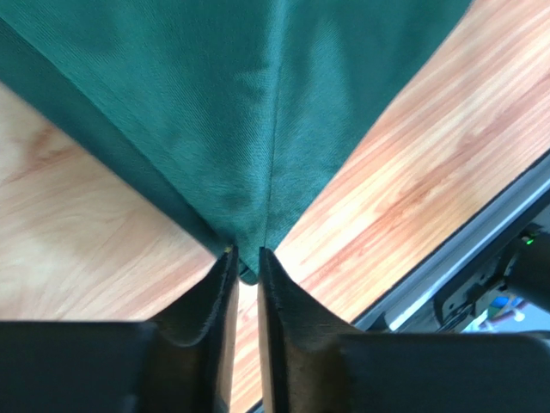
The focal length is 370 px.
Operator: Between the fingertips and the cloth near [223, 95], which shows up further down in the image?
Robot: The fingertips.
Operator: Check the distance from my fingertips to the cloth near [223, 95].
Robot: Approx. 6.4 cm.
